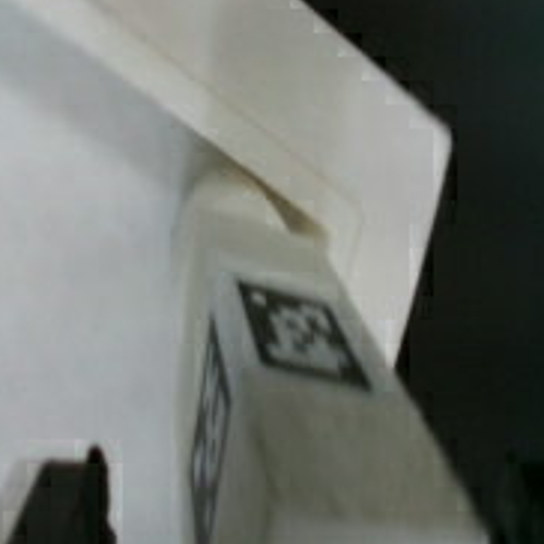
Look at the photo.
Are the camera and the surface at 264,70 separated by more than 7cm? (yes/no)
Yes.
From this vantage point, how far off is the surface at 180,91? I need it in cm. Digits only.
11.1
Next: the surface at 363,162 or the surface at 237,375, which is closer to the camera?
surface at 237,375
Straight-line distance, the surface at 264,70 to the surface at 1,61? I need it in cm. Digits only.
7.0
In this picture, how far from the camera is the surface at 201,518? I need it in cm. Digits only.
7.9
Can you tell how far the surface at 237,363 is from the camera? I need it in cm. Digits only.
7.1
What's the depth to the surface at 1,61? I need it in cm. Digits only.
12.4
